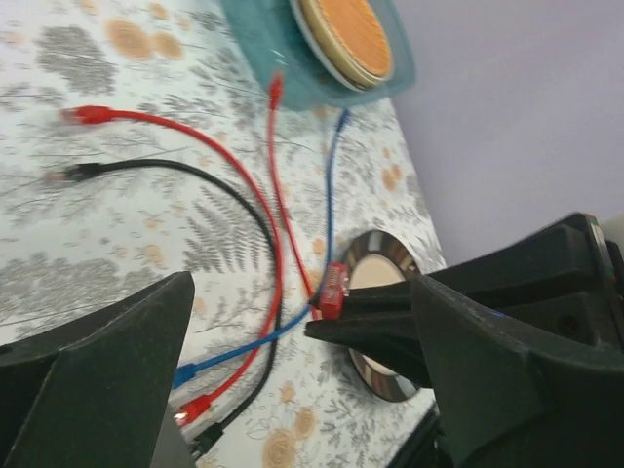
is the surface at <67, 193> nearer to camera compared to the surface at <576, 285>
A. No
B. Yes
A.
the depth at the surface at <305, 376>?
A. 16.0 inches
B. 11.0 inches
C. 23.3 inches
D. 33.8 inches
A.
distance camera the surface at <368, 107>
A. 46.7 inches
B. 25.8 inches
B.
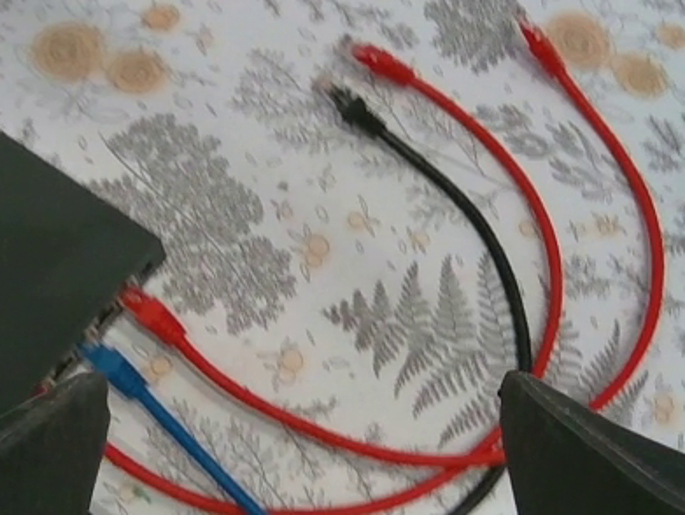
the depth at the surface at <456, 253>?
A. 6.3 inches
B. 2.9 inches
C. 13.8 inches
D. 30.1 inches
C.
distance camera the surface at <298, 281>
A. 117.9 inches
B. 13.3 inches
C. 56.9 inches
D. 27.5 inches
B.
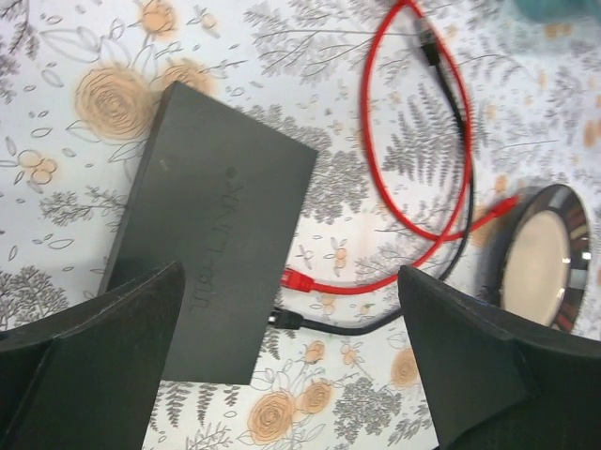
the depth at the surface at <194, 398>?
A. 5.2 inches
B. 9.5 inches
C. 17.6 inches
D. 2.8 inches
B.
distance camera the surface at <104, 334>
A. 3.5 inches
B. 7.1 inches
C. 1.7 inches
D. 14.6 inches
A.
